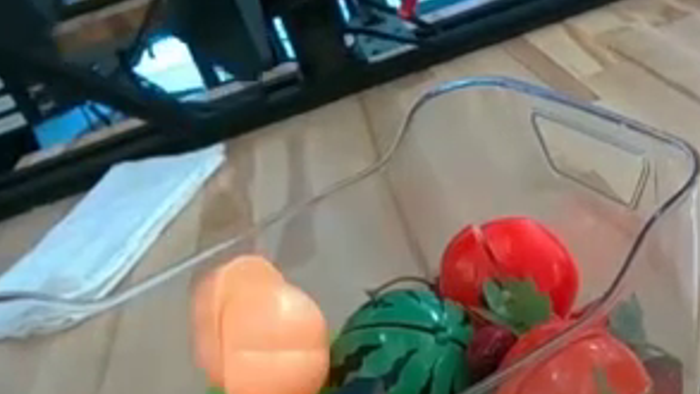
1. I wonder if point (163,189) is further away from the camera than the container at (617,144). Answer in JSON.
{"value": true}
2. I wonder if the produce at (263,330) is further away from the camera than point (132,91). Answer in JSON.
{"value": false}
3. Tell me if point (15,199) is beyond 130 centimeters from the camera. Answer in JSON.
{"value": false}
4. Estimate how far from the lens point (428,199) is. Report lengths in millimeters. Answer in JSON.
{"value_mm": 503}
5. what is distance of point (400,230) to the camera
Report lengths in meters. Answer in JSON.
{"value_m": 0.483}
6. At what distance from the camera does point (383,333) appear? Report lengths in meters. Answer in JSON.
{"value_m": 0.297}
